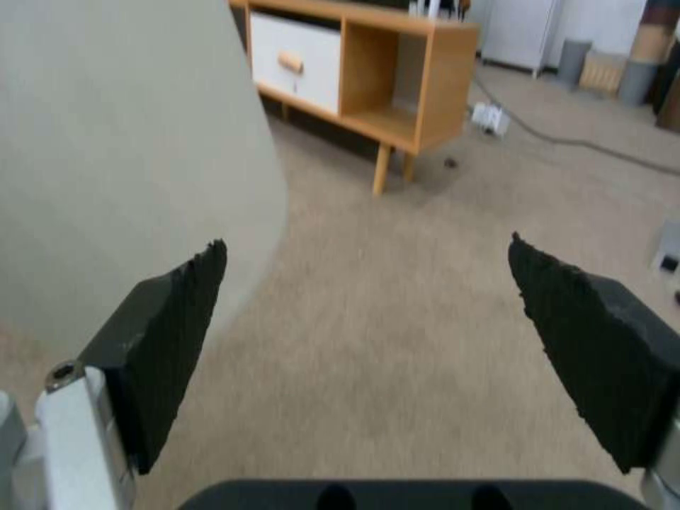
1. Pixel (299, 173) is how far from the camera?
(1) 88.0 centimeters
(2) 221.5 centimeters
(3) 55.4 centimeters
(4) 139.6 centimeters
4
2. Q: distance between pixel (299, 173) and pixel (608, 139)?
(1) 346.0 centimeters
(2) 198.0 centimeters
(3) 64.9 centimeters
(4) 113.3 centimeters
2
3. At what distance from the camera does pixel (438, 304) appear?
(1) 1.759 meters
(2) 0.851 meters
2
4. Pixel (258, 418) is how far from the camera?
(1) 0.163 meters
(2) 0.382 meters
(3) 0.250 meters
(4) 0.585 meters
4
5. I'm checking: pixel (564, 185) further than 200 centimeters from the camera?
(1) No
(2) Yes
1
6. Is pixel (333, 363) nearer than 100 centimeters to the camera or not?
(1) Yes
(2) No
1
